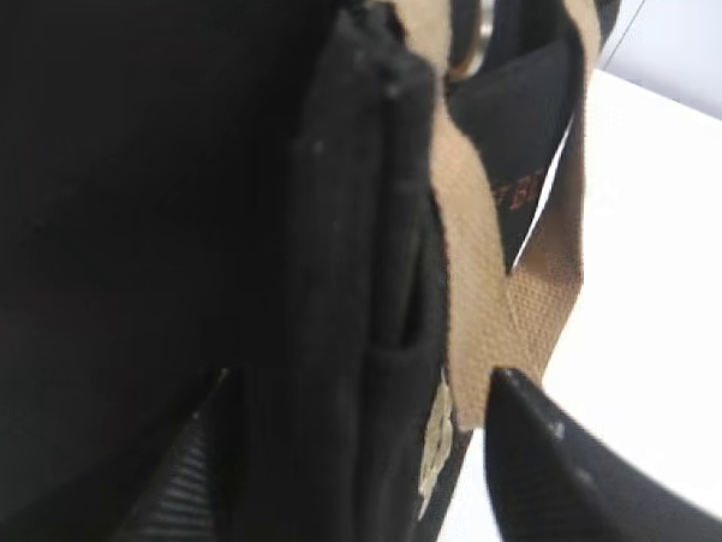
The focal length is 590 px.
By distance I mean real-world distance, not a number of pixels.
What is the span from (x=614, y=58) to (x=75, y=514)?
707 millimetres

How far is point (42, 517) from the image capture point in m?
0.070

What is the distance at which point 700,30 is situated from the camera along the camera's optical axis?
59.1 centimetres

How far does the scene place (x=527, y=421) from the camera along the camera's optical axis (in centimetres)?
9.5

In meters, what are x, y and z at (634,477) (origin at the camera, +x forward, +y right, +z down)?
(0.081, 0.037, 0.028)

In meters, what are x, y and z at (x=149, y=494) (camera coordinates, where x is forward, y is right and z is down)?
(0.075, -0.026, 0.028)

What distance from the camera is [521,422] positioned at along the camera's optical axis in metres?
0.095

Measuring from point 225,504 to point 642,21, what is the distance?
674 millimetres

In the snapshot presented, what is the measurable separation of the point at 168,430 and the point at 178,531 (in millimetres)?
19

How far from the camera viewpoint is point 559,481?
0.261 ft

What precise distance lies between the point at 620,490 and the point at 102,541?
62 millimetres

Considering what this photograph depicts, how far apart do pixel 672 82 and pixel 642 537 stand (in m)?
0.680

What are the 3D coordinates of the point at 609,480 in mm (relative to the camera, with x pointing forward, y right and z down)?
(79, 33, 27)

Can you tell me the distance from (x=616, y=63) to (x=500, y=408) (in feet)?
2.148

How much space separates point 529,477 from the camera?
8.7 centimetres

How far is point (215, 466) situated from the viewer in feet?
0.305

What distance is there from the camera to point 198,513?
0.085m

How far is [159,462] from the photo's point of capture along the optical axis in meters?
0.083
